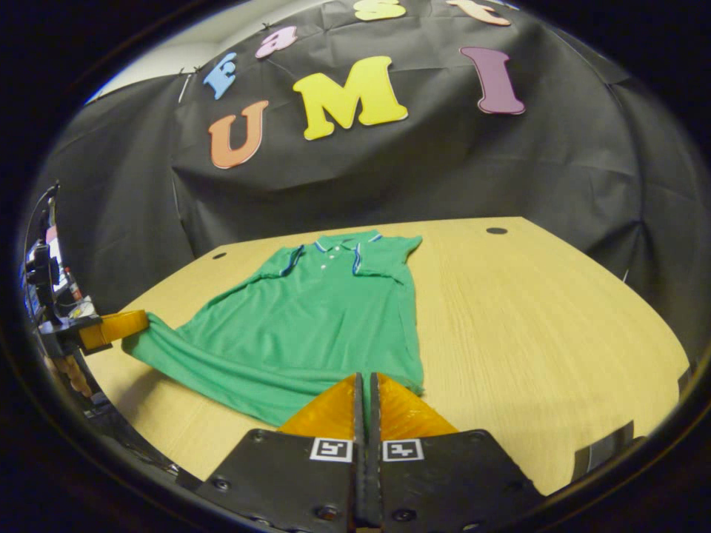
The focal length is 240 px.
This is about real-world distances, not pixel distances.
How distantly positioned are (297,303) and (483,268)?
0.317 m

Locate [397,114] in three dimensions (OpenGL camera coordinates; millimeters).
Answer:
(114, 515, -557)

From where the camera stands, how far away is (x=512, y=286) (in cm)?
29.0

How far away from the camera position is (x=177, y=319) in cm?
38.8

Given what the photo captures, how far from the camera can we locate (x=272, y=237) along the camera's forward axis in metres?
0.911

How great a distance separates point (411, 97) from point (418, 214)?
1.429 feet

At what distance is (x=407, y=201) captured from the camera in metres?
0.708

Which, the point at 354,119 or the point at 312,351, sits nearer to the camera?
the point at 312,351

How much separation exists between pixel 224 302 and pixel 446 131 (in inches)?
29.66

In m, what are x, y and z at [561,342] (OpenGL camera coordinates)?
(0.220, -0.092, -0.168)

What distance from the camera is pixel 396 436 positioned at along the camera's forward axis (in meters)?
0.072

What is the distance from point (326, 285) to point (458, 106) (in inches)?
25.79

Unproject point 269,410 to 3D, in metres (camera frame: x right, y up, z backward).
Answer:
(-0.084, -0.153, -0.174)

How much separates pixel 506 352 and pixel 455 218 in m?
0.590

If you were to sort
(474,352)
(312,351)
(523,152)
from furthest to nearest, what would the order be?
(523,152) > (312,351) > (474,352)

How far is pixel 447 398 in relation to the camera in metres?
0.163

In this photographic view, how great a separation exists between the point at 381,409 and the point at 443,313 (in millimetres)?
207

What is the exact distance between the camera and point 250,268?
572 millimetres

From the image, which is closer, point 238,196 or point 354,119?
point 354,119

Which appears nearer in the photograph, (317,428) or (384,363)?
(317,428)

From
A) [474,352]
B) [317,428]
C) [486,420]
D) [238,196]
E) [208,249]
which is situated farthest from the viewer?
[208,249]

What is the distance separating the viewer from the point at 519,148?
47.8 centimetres

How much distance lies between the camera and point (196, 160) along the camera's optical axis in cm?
79.7
